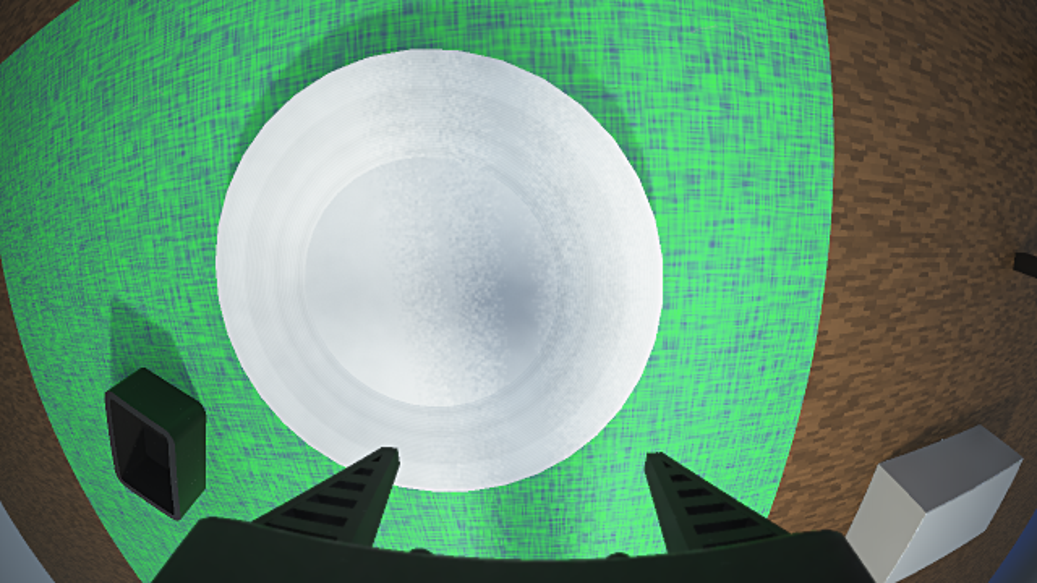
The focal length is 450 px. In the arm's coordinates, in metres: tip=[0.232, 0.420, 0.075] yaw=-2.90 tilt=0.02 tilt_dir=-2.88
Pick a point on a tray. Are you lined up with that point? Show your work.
Tray: at (149, 447)
Spot straight below the gripper: (520, 319)
Offset right in the image ≈ -0.318 m
Offset up in the image ≈ -0.127 m
Image right, in the arm's axes = (cos(yaw), sin(yaw)) = (cos(-2.90), sin(-2.90)) = (-0.971, -0.239)
Image up, in the arm's axes = (-sin(yaw), cos(yaw)) = (0.239, -0.971)
Move = offset right * image right + offset up * image up = -0.318 * (-0.971, -0.239) + (-0.127) * (0.239, -0.971) = (0.278, 0.199) m
Goal = tip + move = (0.232, 0.420) + (0.278, 0.199) = (0.510, 0.619) m
Length of the move = sqrt(0.278^2 + 0.199^2) = 0.342 m
Lined up (within 0.02 m)? 0.342 >= 0.02, so no
